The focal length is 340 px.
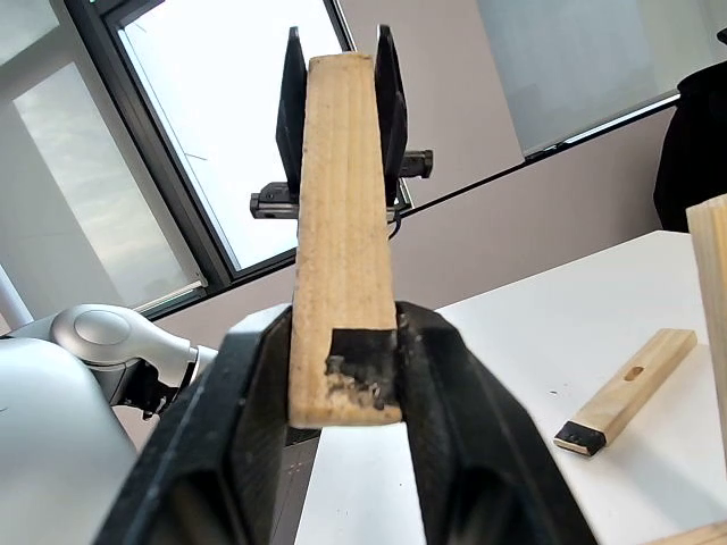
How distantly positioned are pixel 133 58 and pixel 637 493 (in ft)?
6.781

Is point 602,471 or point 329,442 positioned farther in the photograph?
point 329,442

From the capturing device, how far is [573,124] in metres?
1.445

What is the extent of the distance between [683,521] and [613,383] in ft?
0.535

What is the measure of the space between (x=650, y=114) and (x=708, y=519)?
1.614m

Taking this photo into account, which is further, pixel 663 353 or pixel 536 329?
pixel 536 329

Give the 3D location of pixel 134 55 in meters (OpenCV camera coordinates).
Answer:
(-0.956, -1.037, 1.497)

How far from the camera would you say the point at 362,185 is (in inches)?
4.23

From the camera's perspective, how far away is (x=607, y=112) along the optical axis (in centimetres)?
142.5

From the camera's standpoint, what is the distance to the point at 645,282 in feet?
1.946

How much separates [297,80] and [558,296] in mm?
692

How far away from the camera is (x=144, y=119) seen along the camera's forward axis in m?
1.507

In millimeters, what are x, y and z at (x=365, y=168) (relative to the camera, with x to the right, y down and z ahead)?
(4, -40, 112)

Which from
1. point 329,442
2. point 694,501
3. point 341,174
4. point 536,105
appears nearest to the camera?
point 341,174

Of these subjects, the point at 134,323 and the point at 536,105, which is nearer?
the point at 134,323

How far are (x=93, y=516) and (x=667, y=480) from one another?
1.392ft

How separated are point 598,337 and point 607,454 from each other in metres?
0.228

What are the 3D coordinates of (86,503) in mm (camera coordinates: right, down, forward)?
(-157, 125, 201)

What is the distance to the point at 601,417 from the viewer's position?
0.353 meters

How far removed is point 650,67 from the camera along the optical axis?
137.3 cm

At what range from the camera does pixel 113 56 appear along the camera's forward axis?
4.744 feet

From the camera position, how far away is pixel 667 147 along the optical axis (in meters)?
1.061

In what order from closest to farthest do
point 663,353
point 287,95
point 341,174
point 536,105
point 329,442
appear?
point 341,174
point 287,95
point 663,353
point 329,442
point 536,105
